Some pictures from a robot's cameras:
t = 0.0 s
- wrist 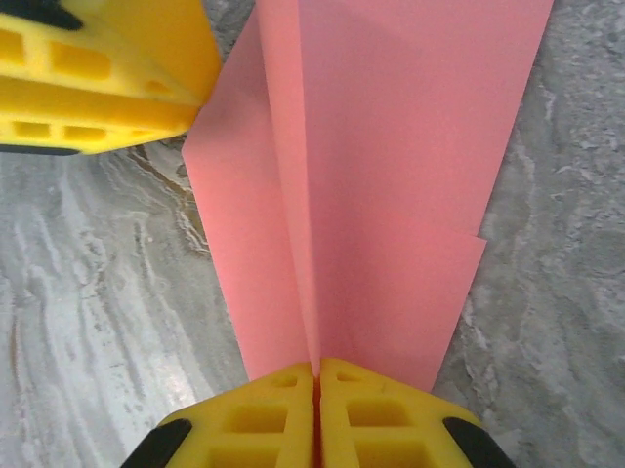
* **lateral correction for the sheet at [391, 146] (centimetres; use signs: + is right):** +2.1
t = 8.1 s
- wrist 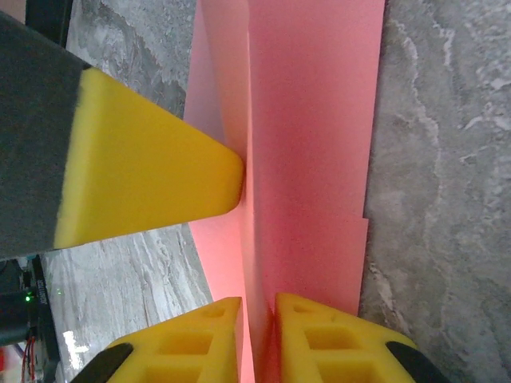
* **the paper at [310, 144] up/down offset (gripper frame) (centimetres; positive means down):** -4.5
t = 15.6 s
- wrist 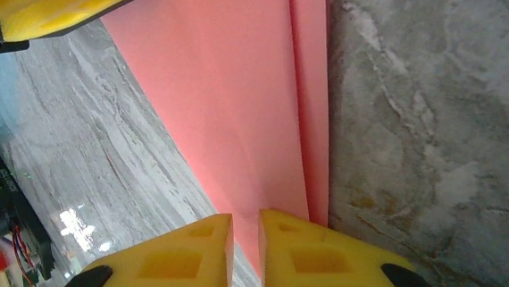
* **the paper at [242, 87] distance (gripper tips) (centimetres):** 3.8
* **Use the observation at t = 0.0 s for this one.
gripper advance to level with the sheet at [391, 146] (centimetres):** 4.0
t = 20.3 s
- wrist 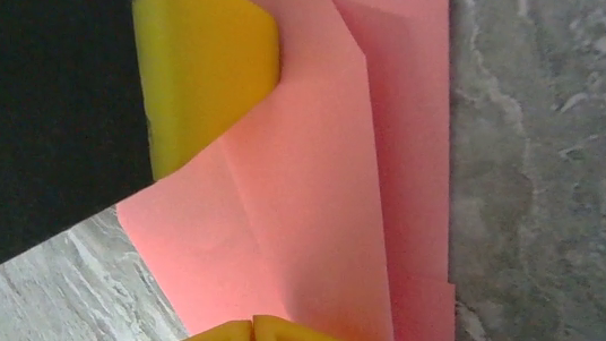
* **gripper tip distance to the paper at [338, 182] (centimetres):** 3.7
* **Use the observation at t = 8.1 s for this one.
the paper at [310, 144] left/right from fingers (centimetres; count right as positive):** +1.5
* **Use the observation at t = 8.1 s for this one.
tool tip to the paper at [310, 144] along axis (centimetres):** 2.2
